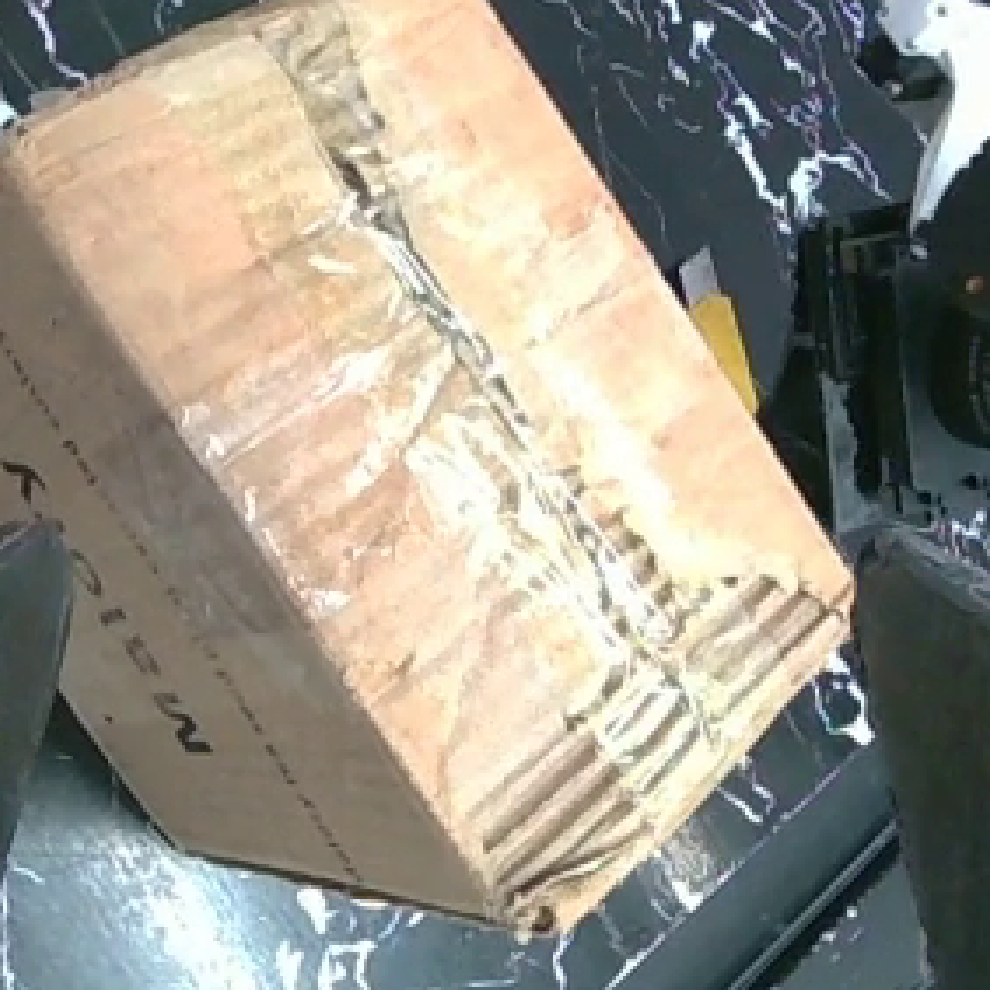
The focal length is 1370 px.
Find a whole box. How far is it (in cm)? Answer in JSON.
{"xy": [453, 568], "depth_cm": 24.0}
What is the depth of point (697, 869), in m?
0.500
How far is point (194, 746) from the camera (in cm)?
32.5
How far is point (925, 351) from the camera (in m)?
0.407
